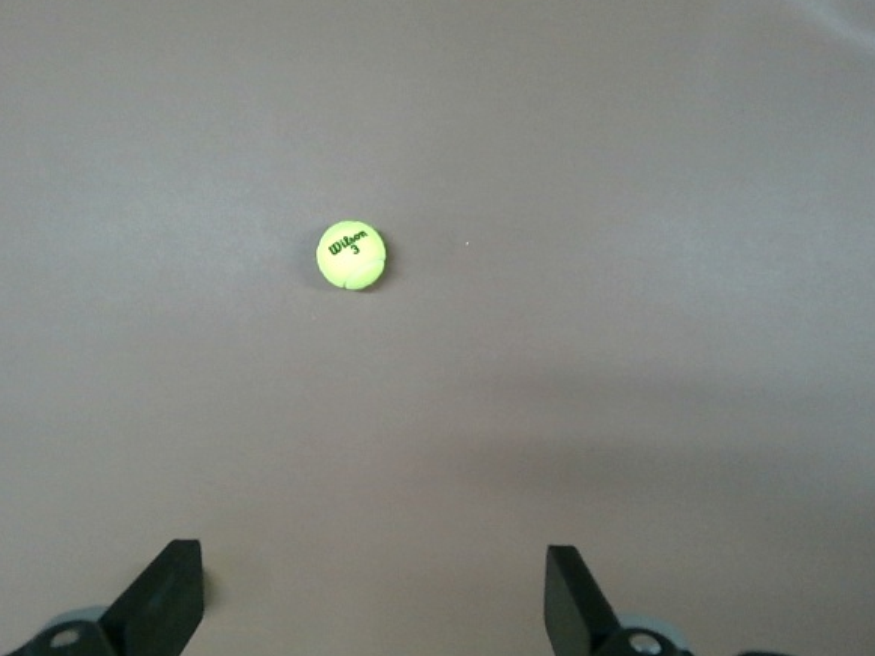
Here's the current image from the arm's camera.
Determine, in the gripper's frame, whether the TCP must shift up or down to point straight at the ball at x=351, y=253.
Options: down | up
up
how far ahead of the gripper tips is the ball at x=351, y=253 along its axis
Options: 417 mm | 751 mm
417 mm
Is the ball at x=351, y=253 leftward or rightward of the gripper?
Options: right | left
left
